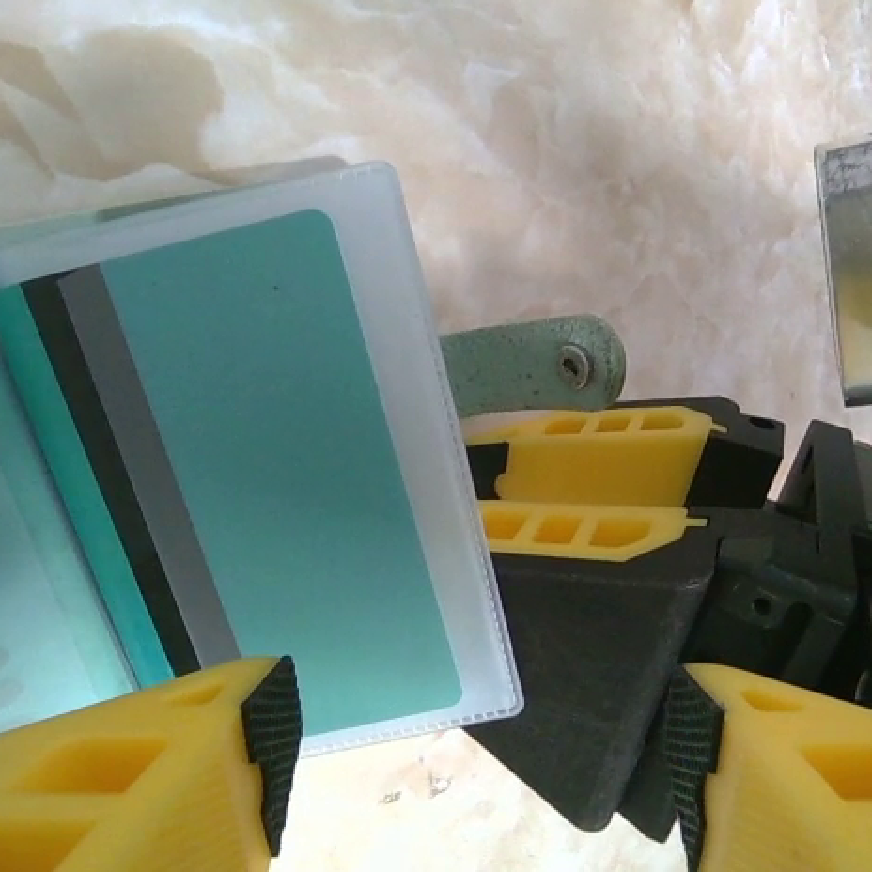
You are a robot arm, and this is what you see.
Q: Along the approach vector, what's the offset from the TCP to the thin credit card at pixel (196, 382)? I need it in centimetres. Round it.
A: Approximately 3 cm
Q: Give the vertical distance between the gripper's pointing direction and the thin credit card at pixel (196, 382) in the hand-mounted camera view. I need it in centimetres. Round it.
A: Up: 3 cm
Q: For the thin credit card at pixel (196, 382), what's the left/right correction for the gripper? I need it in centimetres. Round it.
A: Left: 4 cm
